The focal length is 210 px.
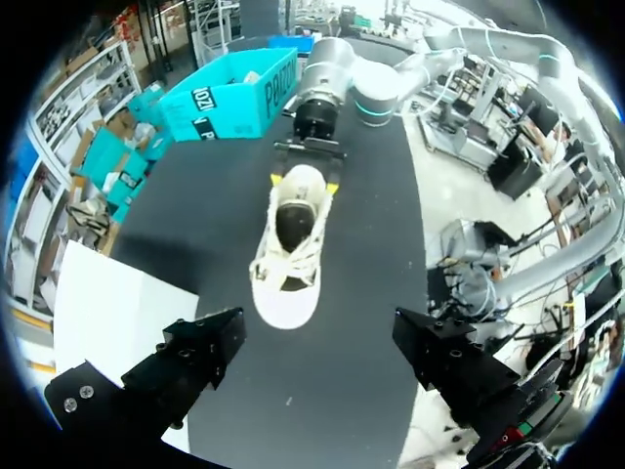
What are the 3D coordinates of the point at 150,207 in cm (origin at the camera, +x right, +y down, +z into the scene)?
(-37.2, -7.2, 34.2)

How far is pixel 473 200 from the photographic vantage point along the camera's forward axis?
145.8cm

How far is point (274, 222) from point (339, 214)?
0.485 ft

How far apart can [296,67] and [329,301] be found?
2.479 ft

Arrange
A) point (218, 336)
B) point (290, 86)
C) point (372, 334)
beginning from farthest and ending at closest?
point (290, 86) > point (372, 334) > point (218, 336)

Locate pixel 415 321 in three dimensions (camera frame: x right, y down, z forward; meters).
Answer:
(0.047, 0.039, 0.087)

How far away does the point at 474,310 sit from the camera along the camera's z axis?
2.641ft

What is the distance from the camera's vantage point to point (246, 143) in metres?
0.43

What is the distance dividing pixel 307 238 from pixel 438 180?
1.69m

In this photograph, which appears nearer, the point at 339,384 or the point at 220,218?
the point at 339,384

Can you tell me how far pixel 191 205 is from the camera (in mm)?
353

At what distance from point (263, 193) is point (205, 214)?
119 millimetres

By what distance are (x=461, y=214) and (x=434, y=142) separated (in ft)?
2.51

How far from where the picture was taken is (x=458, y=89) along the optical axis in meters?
2.14

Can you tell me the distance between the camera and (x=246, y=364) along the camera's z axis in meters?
0.25

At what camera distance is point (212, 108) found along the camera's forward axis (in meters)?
0.35

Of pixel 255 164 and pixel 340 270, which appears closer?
pixel 340 270

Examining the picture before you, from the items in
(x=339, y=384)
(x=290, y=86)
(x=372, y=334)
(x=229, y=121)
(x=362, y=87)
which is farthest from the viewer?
(x=290, y=86)

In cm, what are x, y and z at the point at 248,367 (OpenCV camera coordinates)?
(-10.4, 19.0, 25.2)

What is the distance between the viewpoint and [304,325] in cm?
28.9

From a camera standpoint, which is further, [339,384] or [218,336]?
[339,384]

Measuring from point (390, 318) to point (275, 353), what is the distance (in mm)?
187

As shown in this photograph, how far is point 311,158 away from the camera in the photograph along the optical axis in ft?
1.35
